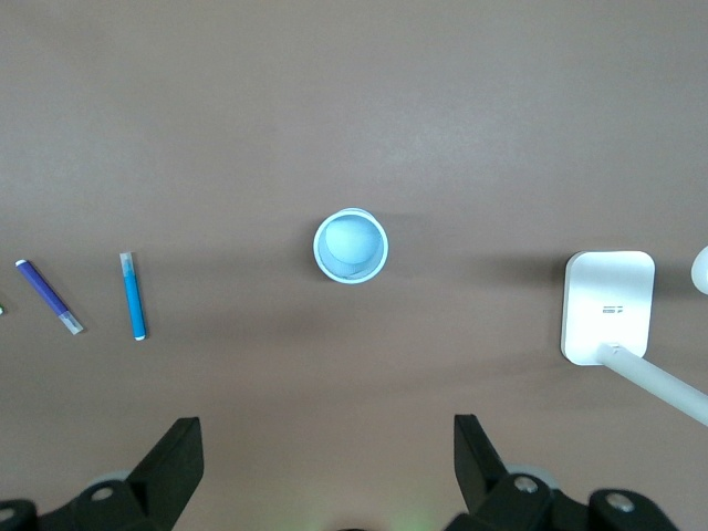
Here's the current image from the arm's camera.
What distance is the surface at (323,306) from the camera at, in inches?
The surface at (323,306) sits about 24.8 in away.
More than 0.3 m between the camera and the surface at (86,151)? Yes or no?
Yes.
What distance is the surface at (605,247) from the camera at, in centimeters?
Its depth is about 60.6 cm.
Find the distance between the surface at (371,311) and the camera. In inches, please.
It's about 24.8 in away.
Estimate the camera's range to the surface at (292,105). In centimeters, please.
Maybe 57.9 cm.
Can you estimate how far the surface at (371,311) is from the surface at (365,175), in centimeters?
approx 19.6 cm
